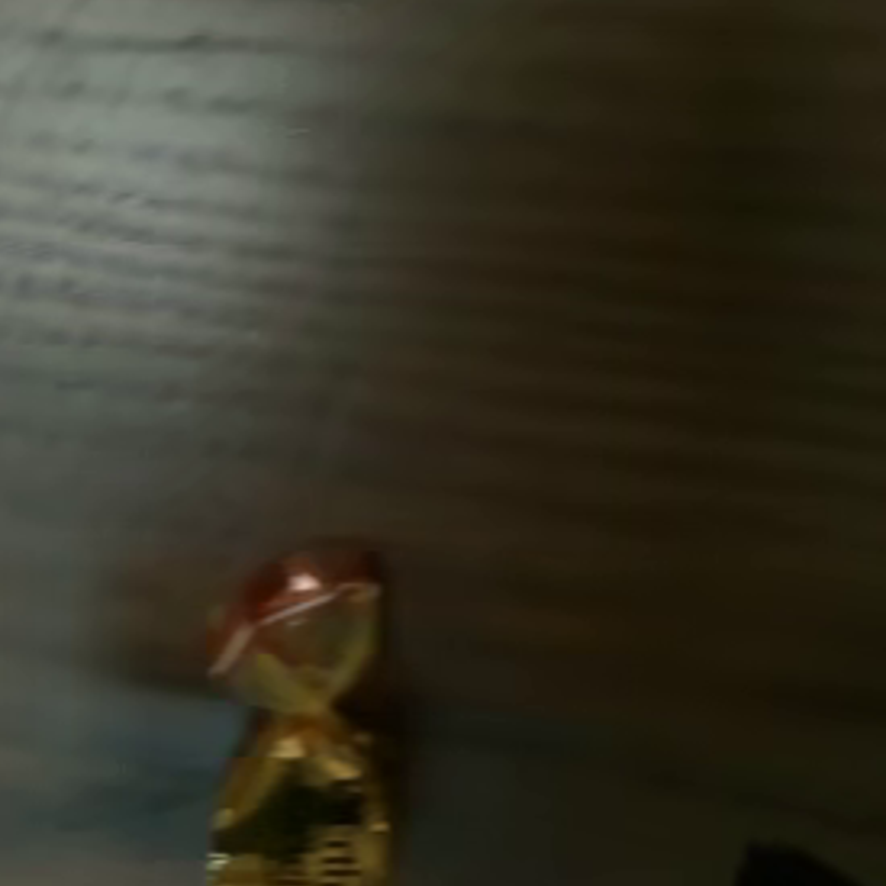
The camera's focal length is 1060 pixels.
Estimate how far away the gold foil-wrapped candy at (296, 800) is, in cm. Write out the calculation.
Real span: about 1.9 cm
Opposite edges: (217, 800), (388, 800)
Apparent span = 388 - 217 = 171 px
Depth = focal length * real span / apparent span = 1060 * 1.9 / 171 = 11.8 cm
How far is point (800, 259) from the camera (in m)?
0.104
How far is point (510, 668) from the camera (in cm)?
11.8
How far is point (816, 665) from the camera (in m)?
0.116
